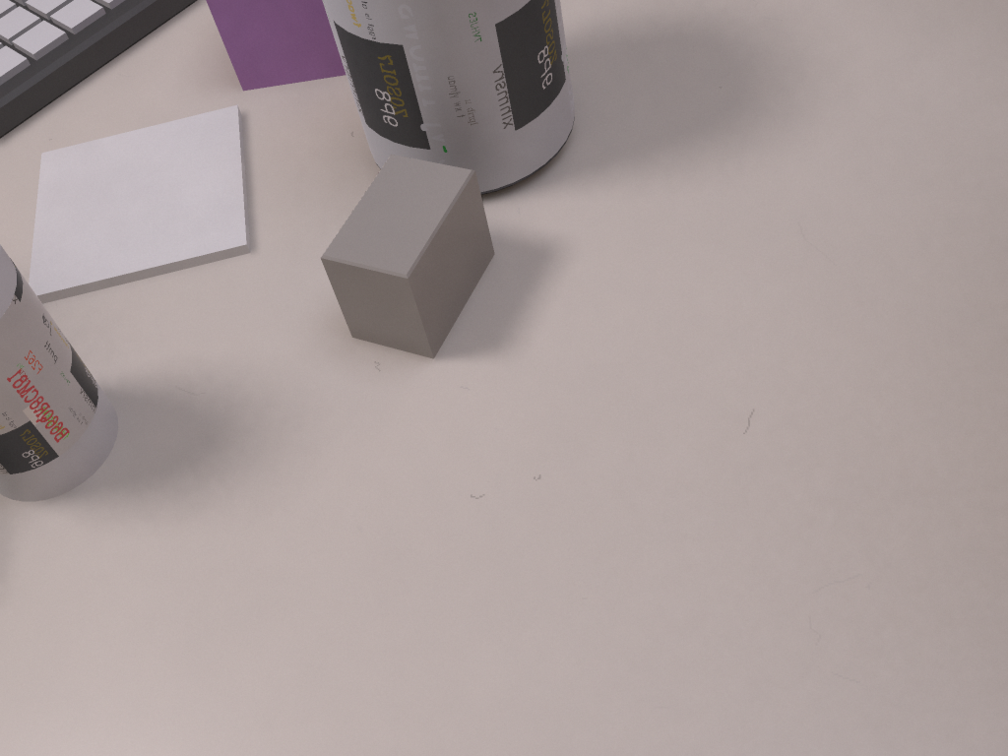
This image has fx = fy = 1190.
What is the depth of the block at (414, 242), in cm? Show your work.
Physical size ~ 6.1 cm
Endpoints: (359, 338), (458, 167)
Apparent size = sqrt((458 - 359)**2 + (338 - 167)**2) = 198 px
Distance from the camera = focal length * physical size / apparent size = 1190 * 6.1 / 198 = 36.7 cm
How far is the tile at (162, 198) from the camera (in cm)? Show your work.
Physical size ~ 7.7 cm
Endpoints: (35, 230), (245, 178)
Apparent size = sqrt((245 - 35)**2 + (230 - 178)**2) = 216 px
Distance from the camera = focal length * physical size / apparent size = 1190 * 7.7 / 216 = 42.4 cm
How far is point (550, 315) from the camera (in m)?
0.368
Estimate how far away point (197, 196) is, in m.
0.422
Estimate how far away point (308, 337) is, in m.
0.378
